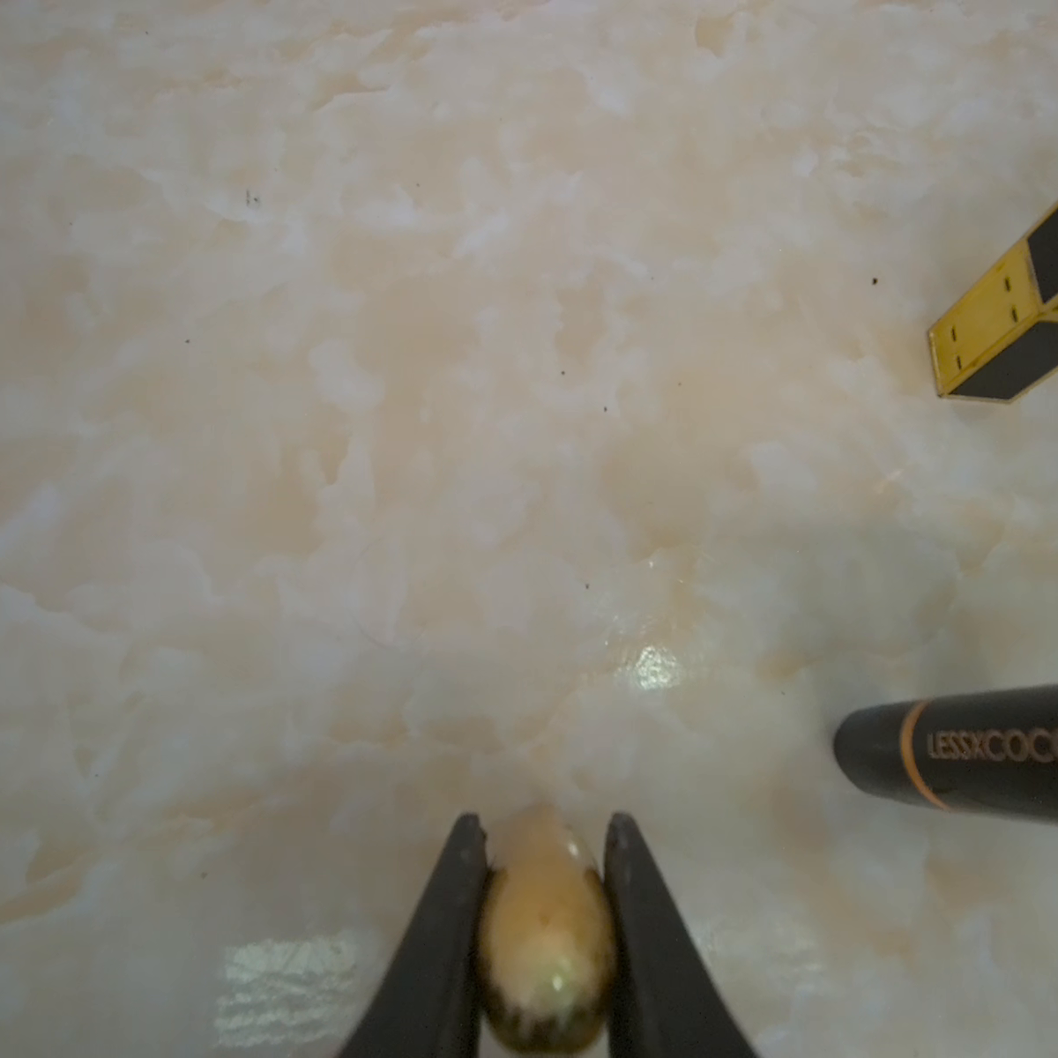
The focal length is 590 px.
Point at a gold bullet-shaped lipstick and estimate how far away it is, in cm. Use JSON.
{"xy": [548, 926], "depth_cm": 7.0}
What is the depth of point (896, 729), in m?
0.123
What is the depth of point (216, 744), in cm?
13.9
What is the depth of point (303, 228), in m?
0.186
